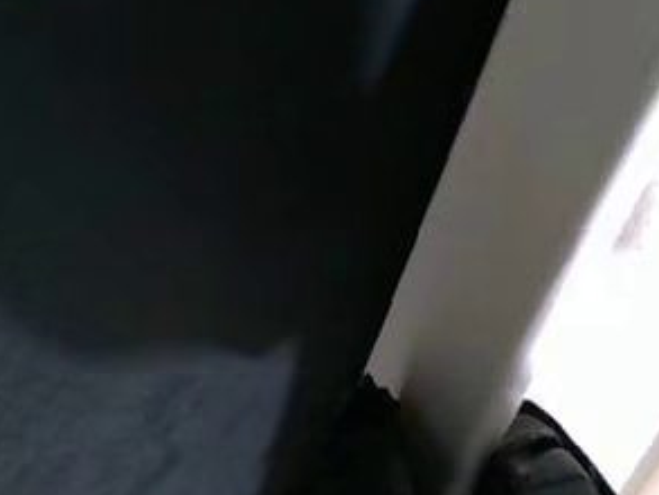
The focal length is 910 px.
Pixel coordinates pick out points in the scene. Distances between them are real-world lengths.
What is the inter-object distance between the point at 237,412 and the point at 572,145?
0.073 meters

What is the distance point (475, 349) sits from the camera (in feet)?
0.260

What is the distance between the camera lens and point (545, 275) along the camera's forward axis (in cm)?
7.2

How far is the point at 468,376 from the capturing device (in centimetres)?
8.0

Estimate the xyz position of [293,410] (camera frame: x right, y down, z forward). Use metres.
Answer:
(-0.005, 0.024, 0.131)

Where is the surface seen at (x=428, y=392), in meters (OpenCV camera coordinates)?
(0.009, 0.014, 0.085)

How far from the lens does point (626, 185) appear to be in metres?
0.067

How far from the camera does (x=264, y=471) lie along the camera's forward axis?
0.138 metres

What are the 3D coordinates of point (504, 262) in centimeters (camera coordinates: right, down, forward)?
(1.5, 0.1, 7.7)

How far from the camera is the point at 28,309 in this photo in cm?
11.3

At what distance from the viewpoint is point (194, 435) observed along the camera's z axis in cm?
13.1

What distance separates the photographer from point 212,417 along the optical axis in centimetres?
12.9

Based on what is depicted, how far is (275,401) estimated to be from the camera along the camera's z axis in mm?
129
